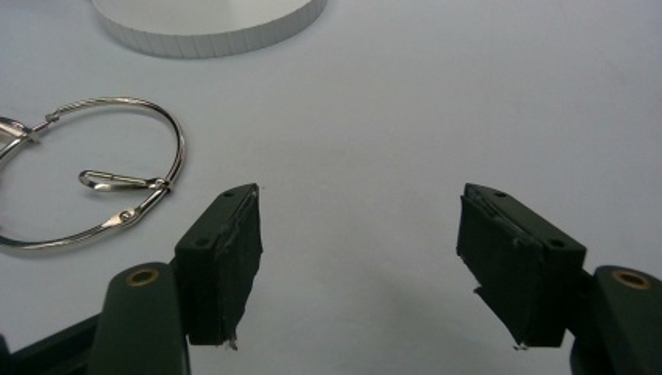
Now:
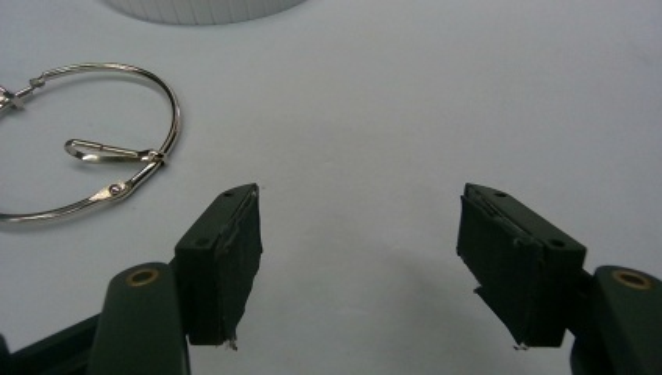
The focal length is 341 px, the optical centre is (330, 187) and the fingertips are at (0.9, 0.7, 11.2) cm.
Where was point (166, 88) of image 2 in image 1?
[171, 119]
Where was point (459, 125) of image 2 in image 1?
[449, 139]
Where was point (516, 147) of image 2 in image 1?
[504, 157]
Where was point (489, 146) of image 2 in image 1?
[478, 156]
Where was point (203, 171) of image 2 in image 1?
[207, 196]
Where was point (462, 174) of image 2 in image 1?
[454, 184]
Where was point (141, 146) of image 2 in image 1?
[148, 174]
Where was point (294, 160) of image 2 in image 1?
[291, 182]
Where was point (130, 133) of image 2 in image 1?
[138, 163]
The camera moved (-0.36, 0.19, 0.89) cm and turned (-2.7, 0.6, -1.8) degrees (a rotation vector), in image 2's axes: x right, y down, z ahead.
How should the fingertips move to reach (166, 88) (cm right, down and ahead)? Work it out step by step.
Same point in image 1: (171, 119)
Lens distortion: small
With the camera's turn undone = (171, 119) rotated by (2.7, -0.6, 1.8) degrees = (167, 97)
Shift in y = 97 - 88 = 9 px, too small to triangulate
Depth by eye ≈ 16.5 cm
Right of the camera = (x - centre x) · depth / focal length = (166 - 330) · 16.5 / 341 = -7.9 cm
Down from the camera = (y - centre y) · depth / focal length = (88 - 187) · 16.5 / 341 = -4.8 cm
From the fingertips = (right, down, depth) - fingertips = (-7.9, -4.8, 16.5) - (0.9, 0.7, 11.2) = (-8.8, -5.5, 5.3) cm
Would the fingertips close on that exact spot? no
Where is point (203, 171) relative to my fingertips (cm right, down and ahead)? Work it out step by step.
Same point in image 1: (207, 196)
Lens distortion: small
With the camera's turn undone = (207, 196) rotated by (2.7, -0.6, 1.8) degrees = (203, 176)
Shift in y = 176 - 171 = 5 px, too small to triangulate
Depth by eye ≈ 14.3 cm
Right of the camera = (x - centre x) · depth / focal length = (203 - 330) · 14.3 / 341 = -5.3 cm
Down from the camera = (y - centre y) · depth / focal length = (171 - 187) · 14.3 / 341 = -0.7 cm
From the fingertips = (right, down, depth) - fingertips = (-5.3, -0.7, 14.3) - (0.9, 0.7, 11.2) = (-6.2, -1.4, 3.1) cm
Would the fingertips close on that exact spot? no
